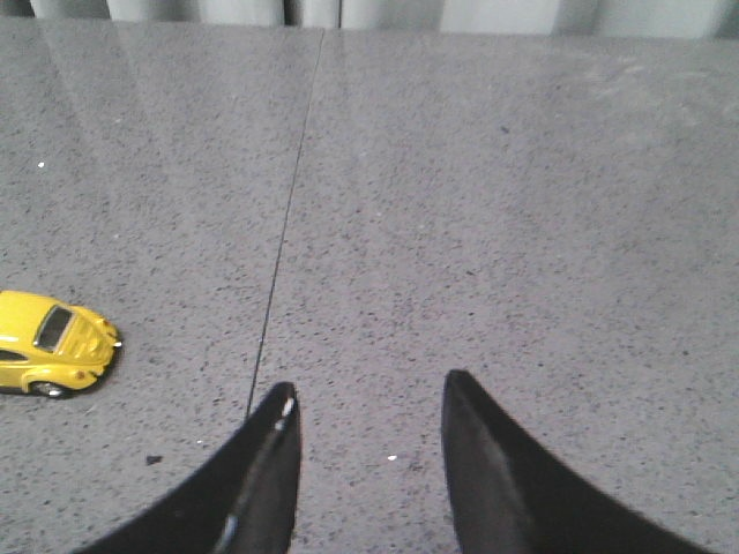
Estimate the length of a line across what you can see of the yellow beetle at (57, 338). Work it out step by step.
Real size ≈ 4.7 cm
Opposite edges: (49, 396), (62, 303)
Size in pixels = √((62 − 49)² + (396 − 303)²) = 94 px
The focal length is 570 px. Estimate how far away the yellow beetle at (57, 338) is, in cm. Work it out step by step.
Distance = focal length × real size / size in pixels = 570 × 4.7 / 94 = 28.5 cm
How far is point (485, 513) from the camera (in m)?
0.082
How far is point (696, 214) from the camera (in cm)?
40.3
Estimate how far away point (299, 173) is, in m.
0.429
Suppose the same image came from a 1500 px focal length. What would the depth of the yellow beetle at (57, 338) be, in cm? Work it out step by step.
Distance = focal length × real size / size in pixels = 1500 × 4.7 / 94 = 75.0 cm
